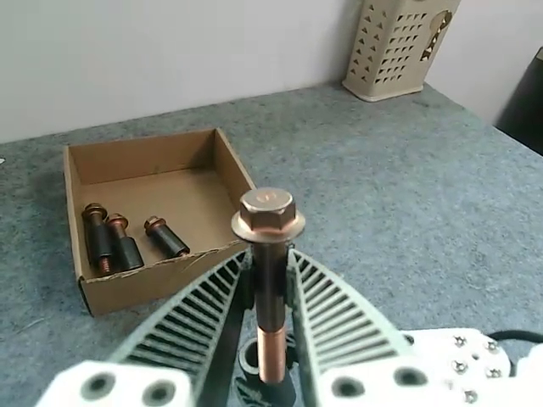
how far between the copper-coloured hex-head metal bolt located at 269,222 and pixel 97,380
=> 5.6 centimeters.
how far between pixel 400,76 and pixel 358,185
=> 33.2 centimeters.
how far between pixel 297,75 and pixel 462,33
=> 43.8 centimeters.
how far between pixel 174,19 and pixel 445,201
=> 39.6 centimeters.
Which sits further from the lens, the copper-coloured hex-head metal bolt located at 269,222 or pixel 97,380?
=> The copper-coloured hex-head metal bolt located at 269,222.
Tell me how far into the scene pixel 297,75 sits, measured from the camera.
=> 62.2 centimeters.
